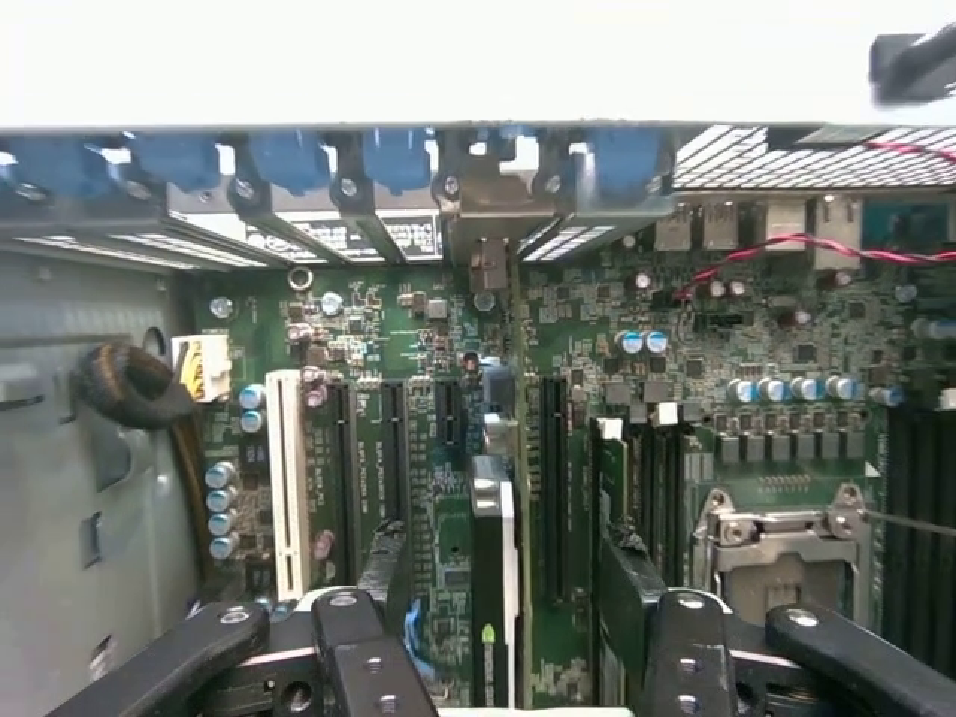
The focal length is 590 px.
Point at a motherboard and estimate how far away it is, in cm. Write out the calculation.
Location: (678, 402)
Opposite edges: (209, 518), (886, 417)
Apparent size = √((886 − 209)² + (518 − 417)²) = 684 px
Real size ≈ 27.2 cm
Depth = focal length × real size / apparent size = 590 × 27.2 / 684 = 23.5 cm
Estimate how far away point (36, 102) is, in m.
0.07
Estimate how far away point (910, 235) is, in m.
0.23
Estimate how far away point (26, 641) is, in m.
0.14
